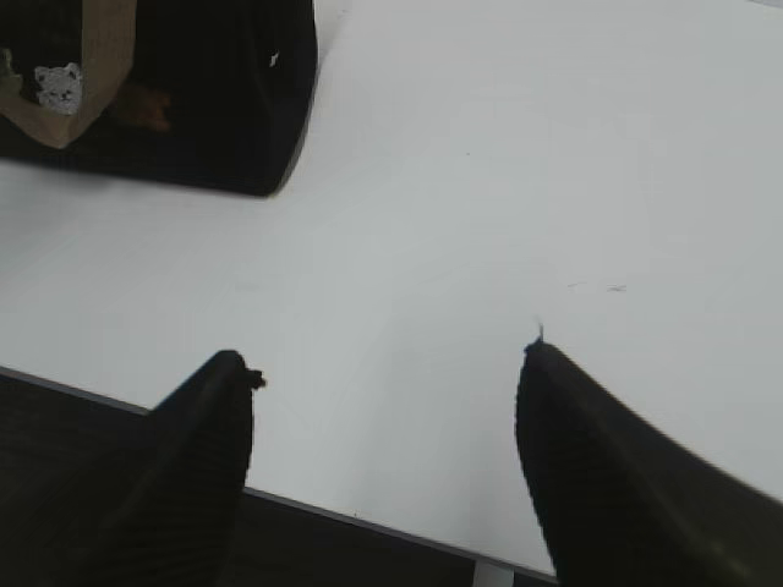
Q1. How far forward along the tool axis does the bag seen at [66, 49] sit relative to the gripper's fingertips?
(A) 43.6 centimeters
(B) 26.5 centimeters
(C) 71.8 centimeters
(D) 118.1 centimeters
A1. (B) 26.5 centimeters

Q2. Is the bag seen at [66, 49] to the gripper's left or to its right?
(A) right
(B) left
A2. (B) left

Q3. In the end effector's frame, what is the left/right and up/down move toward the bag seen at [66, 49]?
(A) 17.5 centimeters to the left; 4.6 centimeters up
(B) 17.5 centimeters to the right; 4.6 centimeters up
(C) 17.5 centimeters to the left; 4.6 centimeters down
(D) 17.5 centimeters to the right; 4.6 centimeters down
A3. (A) 17.5 centimeters to the left; 4.6 centimeters up

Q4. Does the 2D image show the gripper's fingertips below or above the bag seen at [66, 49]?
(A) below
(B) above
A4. (A) below

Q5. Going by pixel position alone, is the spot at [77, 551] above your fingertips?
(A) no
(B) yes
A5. (A) no

